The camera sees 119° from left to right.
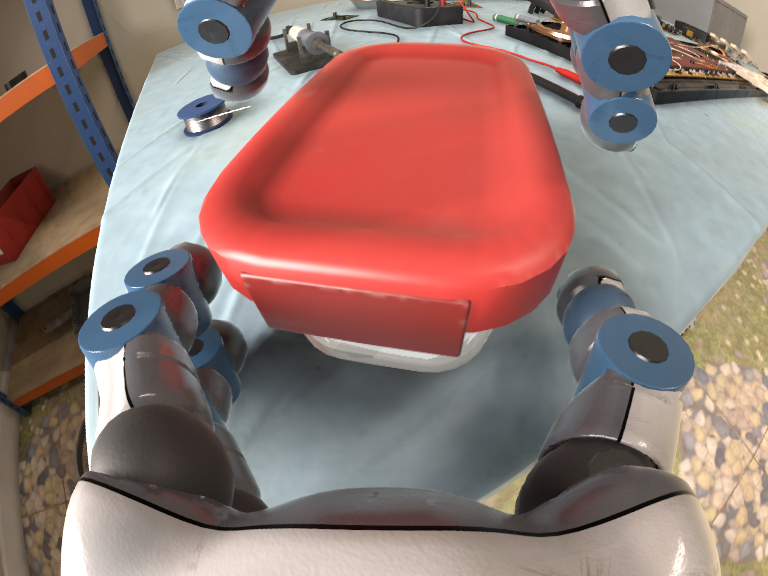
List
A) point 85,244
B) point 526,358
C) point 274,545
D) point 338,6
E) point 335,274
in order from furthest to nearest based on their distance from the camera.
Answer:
point 338,6, point 85,244, point 526,358, point 335,274, point 274,545

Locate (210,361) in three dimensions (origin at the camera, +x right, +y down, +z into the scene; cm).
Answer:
(-5.2, 2.2, 10.2)

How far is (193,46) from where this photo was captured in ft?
0.30

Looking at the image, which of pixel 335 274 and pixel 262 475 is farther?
pixel 262 475

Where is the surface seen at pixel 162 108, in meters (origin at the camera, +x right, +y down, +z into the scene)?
(-0.261, -0.211, 0.345)

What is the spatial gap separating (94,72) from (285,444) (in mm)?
1111

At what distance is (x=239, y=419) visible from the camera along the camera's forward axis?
119 millimetres

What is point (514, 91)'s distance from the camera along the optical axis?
120mm

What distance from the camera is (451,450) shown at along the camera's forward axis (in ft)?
0.36

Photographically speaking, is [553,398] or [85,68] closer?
[553,398]

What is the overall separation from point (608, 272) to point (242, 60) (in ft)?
0.45

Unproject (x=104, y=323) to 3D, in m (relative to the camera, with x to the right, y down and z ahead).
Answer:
(-0.062, 0.008, 0.066)

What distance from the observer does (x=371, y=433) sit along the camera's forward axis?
0.12m

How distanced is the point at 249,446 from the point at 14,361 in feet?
4.71

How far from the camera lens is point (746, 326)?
2.660ft

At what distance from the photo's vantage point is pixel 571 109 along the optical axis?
0.848ft

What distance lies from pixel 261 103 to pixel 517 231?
0.31 metres

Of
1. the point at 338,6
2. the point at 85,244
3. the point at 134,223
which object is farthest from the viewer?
the point at 338,6

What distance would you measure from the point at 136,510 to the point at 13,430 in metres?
1.47

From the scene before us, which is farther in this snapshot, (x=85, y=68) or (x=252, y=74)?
(x=85, y=68)

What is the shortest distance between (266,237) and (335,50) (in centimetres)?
29.6

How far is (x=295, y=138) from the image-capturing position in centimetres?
11.1

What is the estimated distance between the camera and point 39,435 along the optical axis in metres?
0.75
